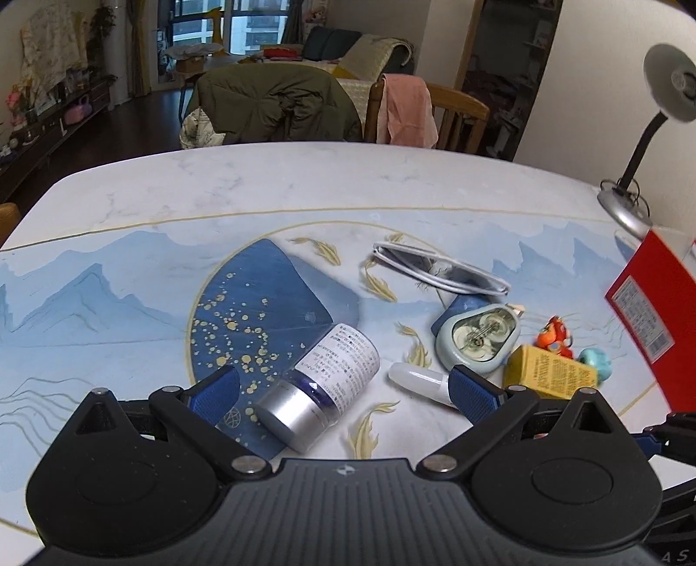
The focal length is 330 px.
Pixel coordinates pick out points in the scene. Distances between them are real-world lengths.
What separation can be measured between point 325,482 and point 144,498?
0.113ft

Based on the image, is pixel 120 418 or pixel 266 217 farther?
pixel 266 217

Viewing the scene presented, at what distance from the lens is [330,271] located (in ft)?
0.902

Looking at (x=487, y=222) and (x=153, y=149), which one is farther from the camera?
(x=153, y=149)

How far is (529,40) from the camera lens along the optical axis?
2180 mm

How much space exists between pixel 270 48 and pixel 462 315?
380.8 cm

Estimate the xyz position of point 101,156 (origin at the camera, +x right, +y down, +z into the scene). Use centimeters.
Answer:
(-206.2, -113.8, 201.7)

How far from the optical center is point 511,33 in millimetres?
2478

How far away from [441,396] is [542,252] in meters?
0.267

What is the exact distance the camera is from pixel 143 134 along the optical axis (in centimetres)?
229.3

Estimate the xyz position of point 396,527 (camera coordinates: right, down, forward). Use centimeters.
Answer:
(0.8, 3.7, 4.1)

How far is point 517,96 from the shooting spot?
9.049 feet

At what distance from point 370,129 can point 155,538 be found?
3.676ft

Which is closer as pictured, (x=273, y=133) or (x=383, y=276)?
(x=383, y=276)

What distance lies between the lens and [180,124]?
2433 mm

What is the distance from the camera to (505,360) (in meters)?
0.231

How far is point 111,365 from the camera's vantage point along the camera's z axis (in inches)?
7.23

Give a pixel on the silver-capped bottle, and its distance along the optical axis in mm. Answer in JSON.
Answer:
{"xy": [322, 383], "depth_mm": 160}
